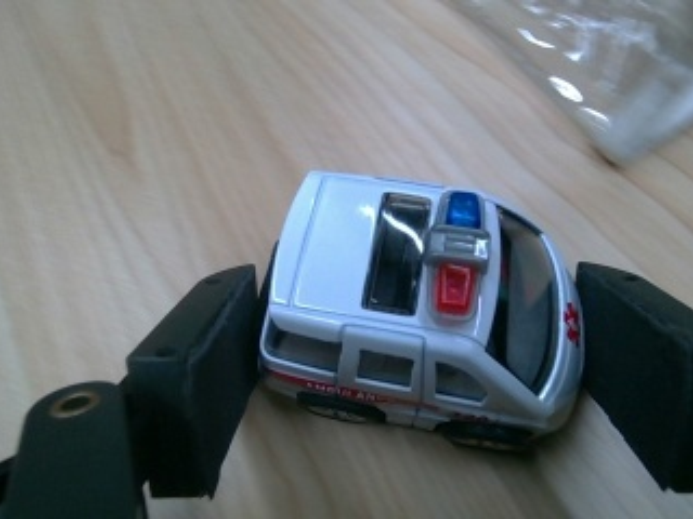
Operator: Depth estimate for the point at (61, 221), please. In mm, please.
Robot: 126 mm.
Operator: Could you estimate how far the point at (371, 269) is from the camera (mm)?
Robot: 78 mm.
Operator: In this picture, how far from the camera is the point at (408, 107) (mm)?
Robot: 138 mm.
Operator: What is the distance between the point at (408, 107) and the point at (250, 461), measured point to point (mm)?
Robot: 103 mm.
